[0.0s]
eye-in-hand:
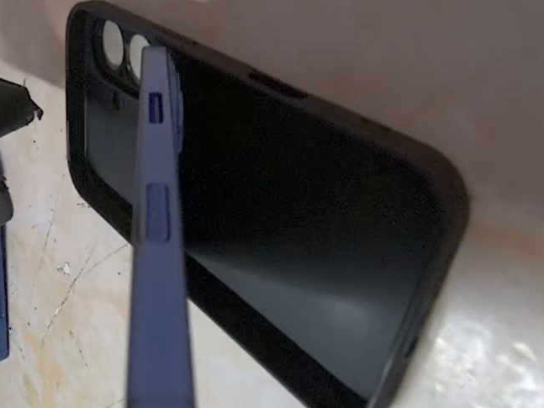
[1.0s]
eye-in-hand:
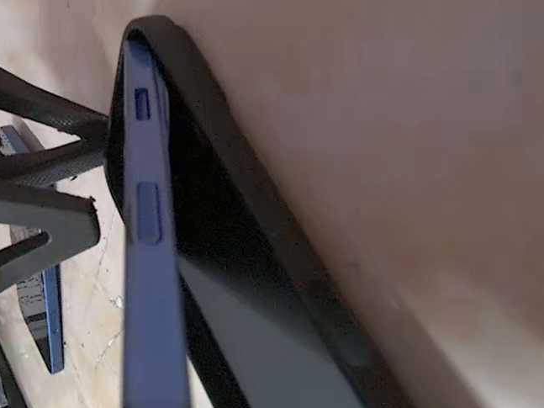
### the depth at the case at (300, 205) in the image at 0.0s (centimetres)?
About 15 centimetres

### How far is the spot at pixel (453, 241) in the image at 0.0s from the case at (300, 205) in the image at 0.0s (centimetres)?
About 4 centimetres

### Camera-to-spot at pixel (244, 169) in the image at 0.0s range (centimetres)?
About 16 centimetres

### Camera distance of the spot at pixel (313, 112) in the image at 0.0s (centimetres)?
About 14 centimetres

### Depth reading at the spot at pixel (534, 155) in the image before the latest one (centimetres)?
About 12 centimetres

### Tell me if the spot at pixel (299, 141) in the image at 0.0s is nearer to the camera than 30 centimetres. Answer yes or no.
Yes

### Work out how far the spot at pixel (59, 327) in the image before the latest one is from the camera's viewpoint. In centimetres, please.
About 29 centimetres

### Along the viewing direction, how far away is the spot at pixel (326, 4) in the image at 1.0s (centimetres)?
About 11 centimetres

